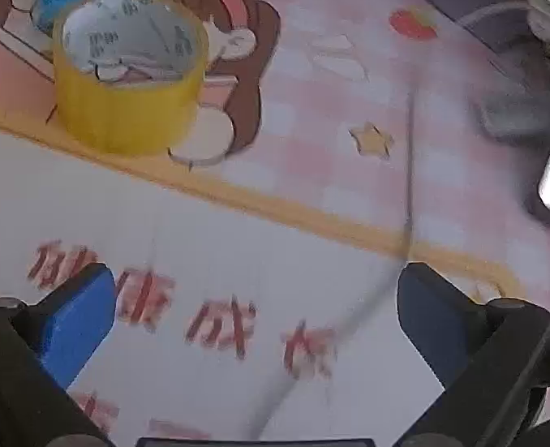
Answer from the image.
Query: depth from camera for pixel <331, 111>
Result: 13.6 in
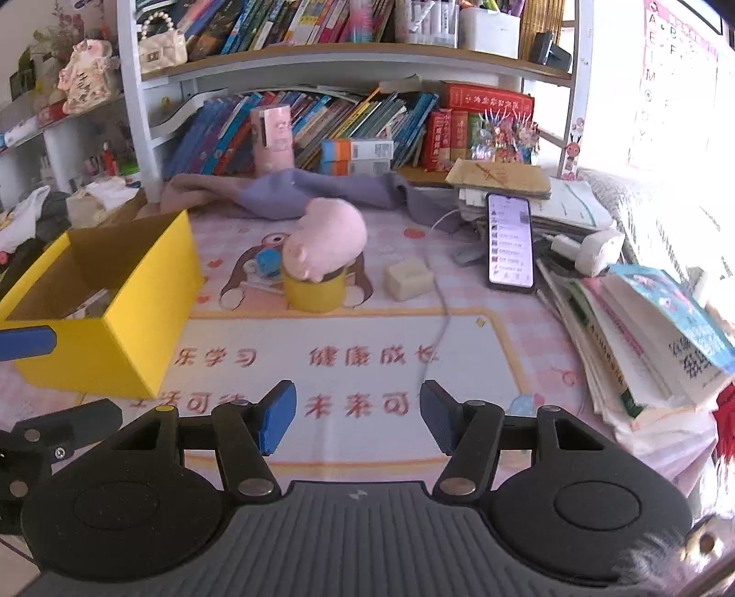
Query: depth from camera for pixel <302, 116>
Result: 25.3 in
